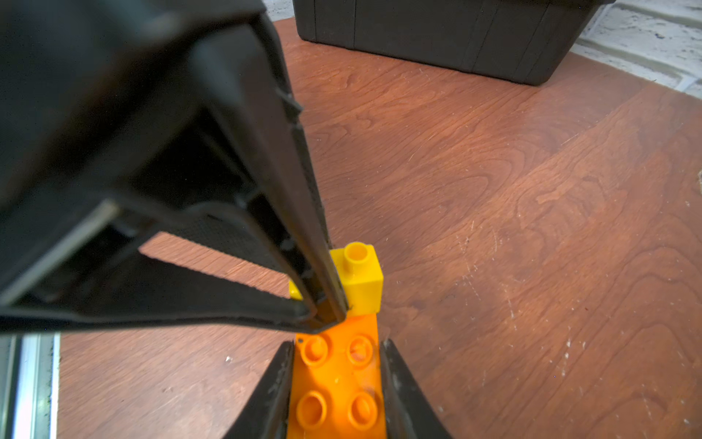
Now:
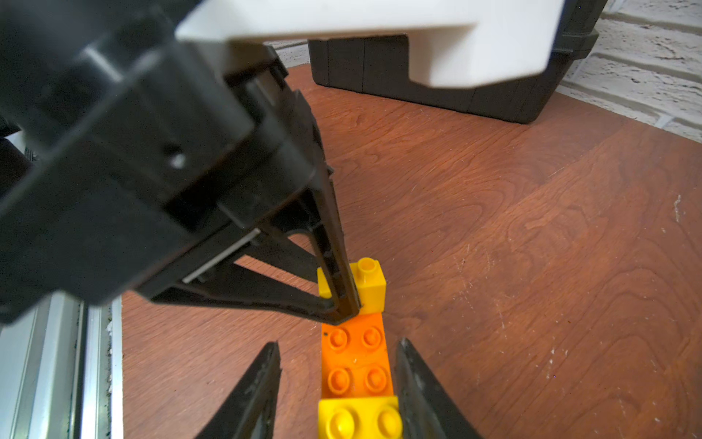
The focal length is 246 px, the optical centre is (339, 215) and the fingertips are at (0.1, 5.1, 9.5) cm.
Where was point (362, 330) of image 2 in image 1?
[349, 338]
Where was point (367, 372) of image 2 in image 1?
[352, 399]
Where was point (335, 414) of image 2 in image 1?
out of view
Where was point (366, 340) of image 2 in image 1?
[354, 352]
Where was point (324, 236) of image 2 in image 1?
[273, 216]
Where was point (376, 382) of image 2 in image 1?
[363, 414]
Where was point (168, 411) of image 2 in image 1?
[113, 426]
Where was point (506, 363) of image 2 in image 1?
[516, 359]
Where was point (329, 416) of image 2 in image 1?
out of view
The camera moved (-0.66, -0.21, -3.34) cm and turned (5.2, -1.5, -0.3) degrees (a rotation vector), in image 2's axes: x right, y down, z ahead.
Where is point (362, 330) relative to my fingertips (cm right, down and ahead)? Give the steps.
Same point in image 1: (349, 338)
Lens distortion: small
Corrected for the turn = (349, 338) rotated by (-5.2, 1.5, 0.3) degrees = (355, 368)
Disparity in y = 368 − 330 = 38 px
Pixels from centre = 368 − 215 = 153 px
Depth = (focal length × move down − pixels from centre × move ahead) ÷ disparity = (246 × (-0.21) − 153 × (-3.34)) ÷ 38 = (-51.66 − (-511.02)) ÷ 38 = 459.36 ÷ 38 = 12.1 cm
Right of the camera ≈ 1.1 cm
Down from the camera ≈ 5.3 cm
From the fingertips = (right, down, depth) − fingertips = (1.1, 5.3, 12.1) − (0.1, 5.1, 9.5) = (1.0, 0.2, 2.6) cm
Between the fingers? no
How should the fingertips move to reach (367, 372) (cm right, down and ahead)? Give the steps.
Same point in image 1: (352, 399)
Lens distortion: small
Corrected for the turn = (352, 399) rotated by (-5.2, 1.5, 0.3) degrees = (359, 437)
Disparity in y = 437 − 372 = 65 px
Pixels from centre = 437 − 215 = 222 px
Depth = (focal length × move down − pixels from centre × move ahead) ÷ disparity = (246 × (-0.21) − 222 × (-3.34)) ÷ 65 = (-51.66 − (-741.48)) ÷ 65 = 689.82 ÷ 65 = 10.6 cm
Right of the camera ≈ 1.2 cm
Down from the camera ≈ 6.3 cm
From the fingertips = (right, down, depth) − fingertips = (1.2, 6.3, 10.6) − (0.1, 5.1, 9.5) = (1.1, 1.2, 1.1) cm
Between the fingers? maybe
